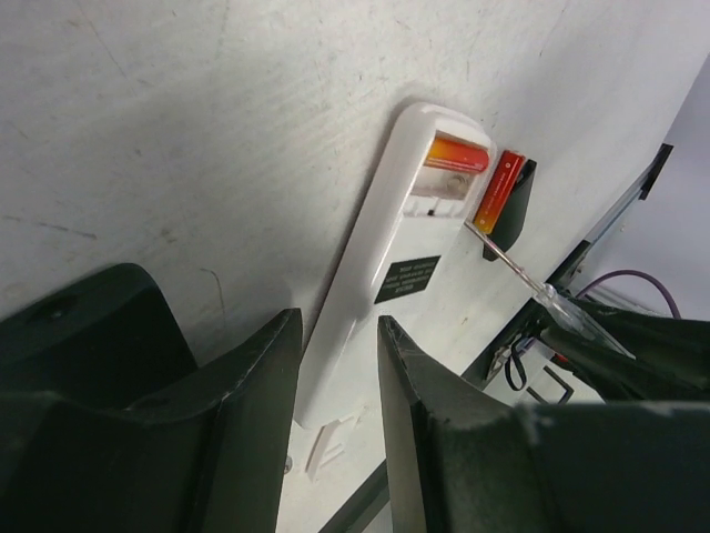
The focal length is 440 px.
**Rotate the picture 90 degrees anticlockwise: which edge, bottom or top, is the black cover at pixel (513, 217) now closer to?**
top

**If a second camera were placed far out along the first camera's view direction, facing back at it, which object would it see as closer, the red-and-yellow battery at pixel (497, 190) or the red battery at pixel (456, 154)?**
the red-and-yellow battery

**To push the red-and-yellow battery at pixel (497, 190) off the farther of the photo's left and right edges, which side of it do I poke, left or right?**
right

